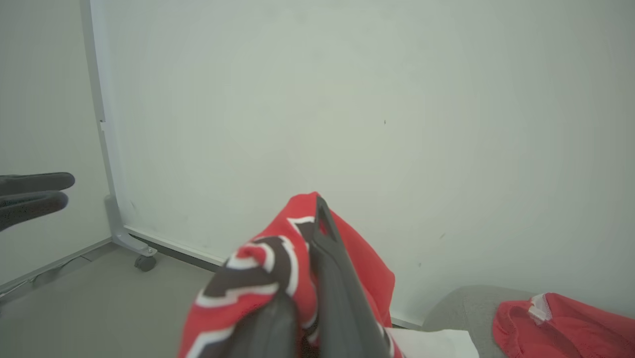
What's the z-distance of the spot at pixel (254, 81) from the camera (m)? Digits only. 0.651
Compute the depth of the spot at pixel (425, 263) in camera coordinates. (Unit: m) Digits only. 0.616
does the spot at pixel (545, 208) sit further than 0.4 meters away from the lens Yes
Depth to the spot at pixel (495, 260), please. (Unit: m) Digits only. 0.557
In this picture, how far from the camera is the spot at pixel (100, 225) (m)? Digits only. 0.864
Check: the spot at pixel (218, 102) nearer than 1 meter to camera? Yes
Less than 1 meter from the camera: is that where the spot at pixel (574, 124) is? Yes
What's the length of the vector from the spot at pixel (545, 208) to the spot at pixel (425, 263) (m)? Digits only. 0.284
